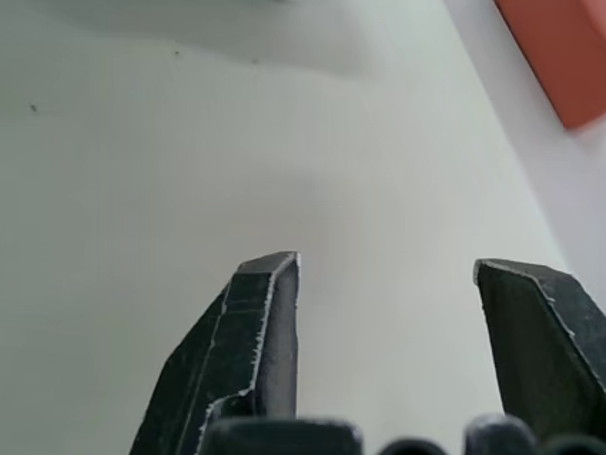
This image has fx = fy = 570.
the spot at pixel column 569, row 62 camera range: 36.5 centimeters
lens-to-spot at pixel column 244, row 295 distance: 7.9 centimeters
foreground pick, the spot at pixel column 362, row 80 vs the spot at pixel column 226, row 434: the spot at pixel column 226, row 434
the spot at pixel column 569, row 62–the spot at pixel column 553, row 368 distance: 35.4 centimeters
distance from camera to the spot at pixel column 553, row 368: 6.9 centimeters
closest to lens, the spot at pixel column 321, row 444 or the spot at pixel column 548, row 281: the spot at pixel column 321, row 444
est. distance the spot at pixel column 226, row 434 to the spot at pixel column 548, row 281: 5.0 centimeters
